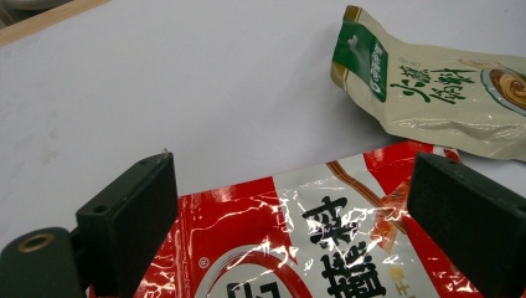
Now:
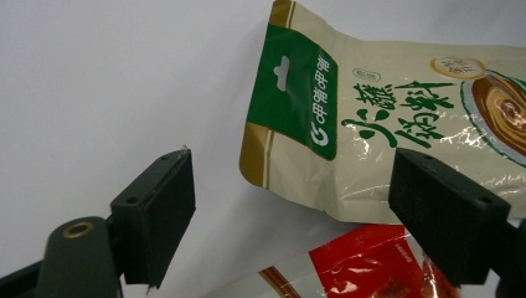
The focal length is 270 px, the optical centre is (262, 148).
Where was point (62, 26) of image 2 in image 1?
[181, 12]
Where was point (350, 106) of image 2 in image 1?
[396, 77]
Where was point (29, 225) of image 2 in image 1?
[154, 126]
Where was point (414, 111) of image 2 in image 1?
[444, 84]
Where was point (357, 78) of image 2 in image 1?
[402, 63]
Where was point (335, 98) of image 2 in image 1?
[386, 71]
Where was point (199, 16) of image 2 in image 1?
[283, 16]
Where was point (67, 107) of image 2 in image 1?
[184, 60]
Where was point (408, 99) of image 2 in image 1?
[440, 78]
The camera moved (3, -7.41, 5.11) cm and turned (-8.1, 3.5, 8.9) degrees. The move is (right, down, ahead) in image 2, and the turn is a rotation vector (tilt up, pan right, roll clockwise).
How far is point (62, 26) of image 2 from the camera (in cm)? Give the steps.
Match in image 1: (181, 12)
Lens distortion: small
Corrected for the turn = (181, 12) rotated by (8.1, -3.5, -8.9) degrees = (129, -26)
Shift in x = 129 − 62 = 67 px
Pixels from centre = 129 − 262 = -133 px
Depth = (focal length × move right − pixels from centre × move ahead) ÷ shift = (270 × 3 − (-133) × 5.11) ÷ 67 = (810 − (-679.63)) ÷ 67 = 1489.63 ÷ 67 = 22.2 cm
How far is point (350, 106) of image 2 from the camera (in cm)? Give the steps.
Match in image 1: (396, 77)
Lens distortion: small
Corrected for the turn = (396, 77) rotated by (8.1, -3.5, -8.9) degrees = (367, 17)
Shift in y = 17 − 106 = -89 px
Pixels from centre = 17 − 148 = -131 px
Depth = (focal length × move down − pixels from centre × move ahead) ÷ shift = (270 × (-7.41) − (-131) × 5.11) ÷ (-89) = (-2000.7 − (-669.41)) ÷ (-89) = -1331.29 ÷ (-89) = 15.0 cm
